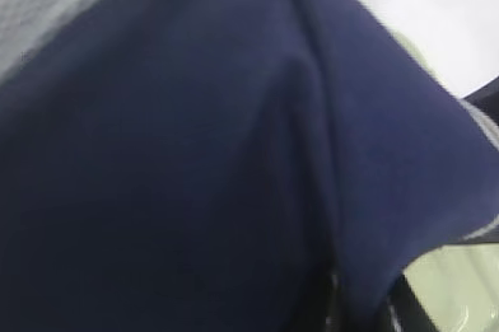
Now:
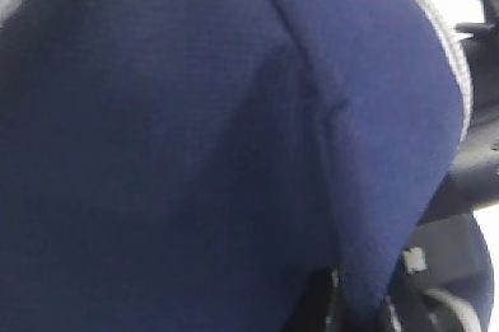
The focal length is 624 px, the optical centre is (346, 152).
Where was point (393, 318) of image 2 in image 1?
on the gripper
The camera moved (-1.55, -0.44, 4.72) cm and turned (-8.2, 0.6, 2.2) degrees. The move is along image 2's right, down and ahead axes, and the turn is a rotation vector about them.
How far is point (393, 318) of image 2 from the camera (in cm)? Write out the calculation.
Same point in image 1: it moves with the camera, so can't triangulate
Depth by eye ≈ 9.6 cm
